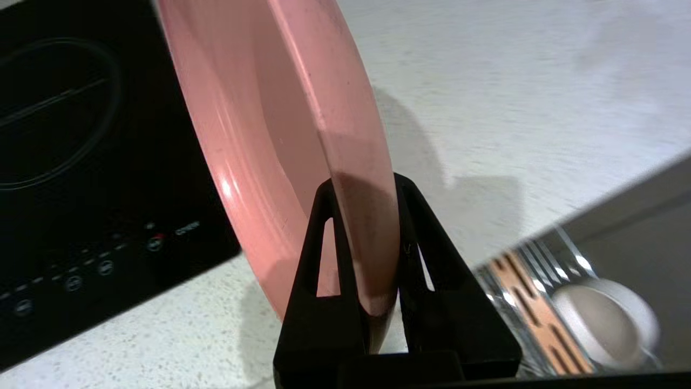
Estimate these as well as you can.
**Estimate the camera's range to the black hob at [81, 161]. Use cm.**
Approximately 36.0 centimetres

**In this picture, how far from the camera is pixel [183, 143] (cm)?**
Approximately 35.5 centimetres

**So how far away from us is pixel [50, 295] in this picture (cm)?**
Approximately 31.2 centimetres

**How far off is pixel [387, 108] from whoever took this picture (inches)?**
Approximately 14.3 inches

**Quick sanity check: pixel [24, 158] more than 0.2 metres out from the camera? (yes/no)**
Yes

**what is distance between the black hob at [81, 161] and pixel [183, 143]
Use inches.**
Approximately 4.4 inches

